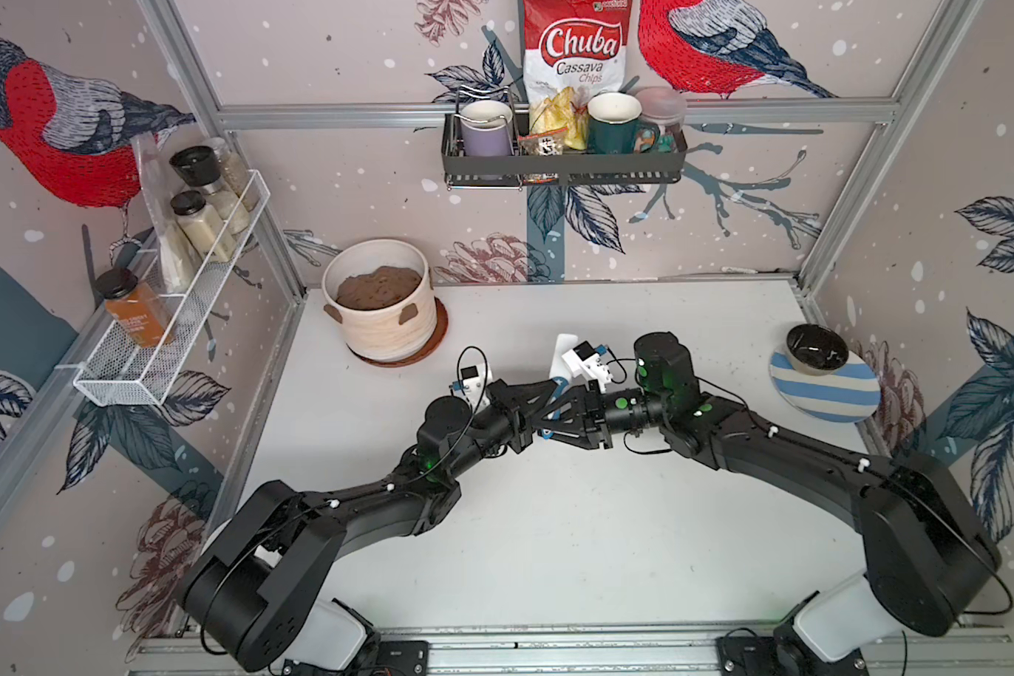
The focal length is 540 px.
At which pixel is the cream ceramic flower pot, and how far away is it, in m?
(380, 294), 1.068 m
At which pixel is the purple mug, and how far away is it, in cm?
(486, 126), 81.8 cm
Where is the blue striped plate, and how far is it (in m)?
(852, 391), 1.037 m
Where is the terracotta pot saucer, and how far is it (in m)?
(442, 318), 1.145 m
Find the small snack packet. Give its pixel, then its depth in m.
(542, 144), 0.860 m
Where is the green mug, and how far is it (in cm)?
(614, 118), 81.0 cm
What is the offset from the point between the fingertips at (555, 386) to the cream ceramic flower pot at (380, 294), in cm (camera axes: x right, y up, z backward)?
-33.4, 15.4, -26.1
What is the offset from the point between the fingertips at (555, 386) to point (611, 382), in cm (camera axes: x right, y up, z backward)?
7.7, 1.0, 4.4
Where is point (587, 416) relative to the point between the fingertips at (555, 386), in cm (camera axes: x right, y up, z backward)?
3.6, -2.9, 10.1
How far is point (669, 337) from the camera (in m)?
0.69
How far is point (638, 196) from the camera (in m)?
1.15
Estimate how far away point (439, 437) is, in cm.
63.8
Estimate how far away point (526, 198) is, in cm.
113.8
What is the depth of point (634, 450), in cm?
71.8
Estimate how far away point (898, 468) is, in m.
0.48
